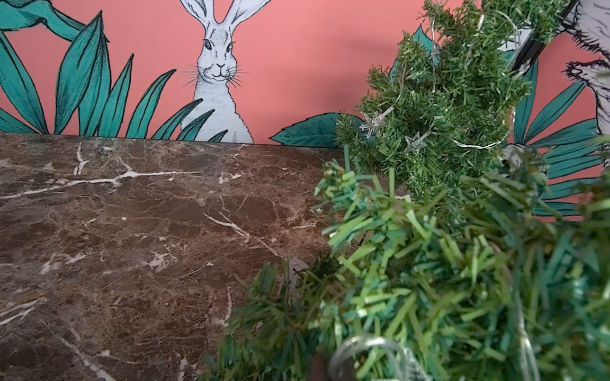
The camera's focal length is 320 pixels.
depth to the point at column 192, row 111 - 608 mm
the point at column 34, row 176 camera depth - 478 mm
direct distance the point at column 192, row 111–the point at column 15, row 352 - 402 mm
